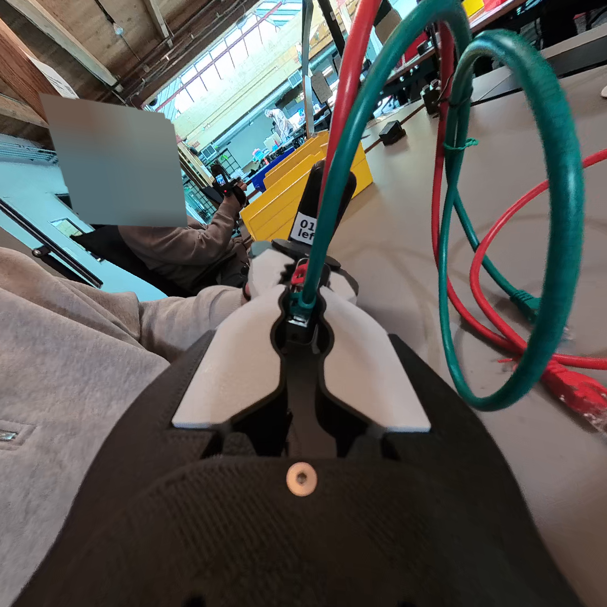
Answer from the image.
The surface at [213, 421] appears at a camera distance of 6.5 cm.
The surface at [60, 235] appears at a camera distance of 365.8 cm.
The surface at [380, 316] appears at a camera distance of 25.4 cm.
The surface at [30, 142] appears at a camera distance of 409.7 cm.
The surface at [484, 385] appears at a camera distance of 16.0 cm.
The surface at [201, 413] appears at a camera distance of 6.6 cm.
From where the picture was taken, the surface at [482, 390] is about 15.8 cm away.
